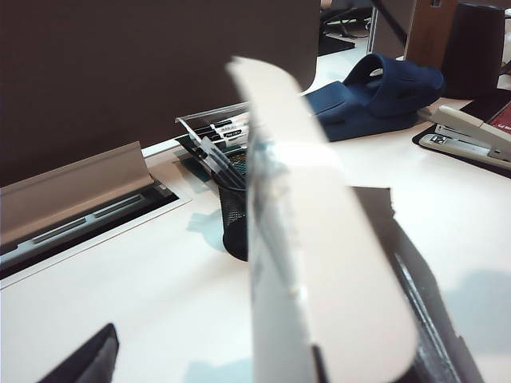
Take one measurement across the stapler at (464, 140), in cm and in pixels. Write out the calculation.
Physical size ≈ 6.2 cm
Endpoints: (460, 156), (471, 116)
Apparent size = √((471 - 460)² + (156 - 116)²) = 41 px
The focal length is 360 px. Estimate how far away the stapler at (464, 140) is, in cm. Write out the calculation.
Depth = focal length · physical size / apparent size = 360 · 6.2 / 41 = 54.4 cm
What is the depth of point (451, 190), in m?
0.50
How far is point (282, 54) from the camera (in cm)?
68.6
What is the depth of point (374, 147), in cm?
61.2
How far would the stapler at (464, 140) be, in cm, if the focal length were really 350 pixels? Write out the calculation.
Depth = focal length · physical size / apparent size = 350 · 6.2 / 41 = 52.9 cm
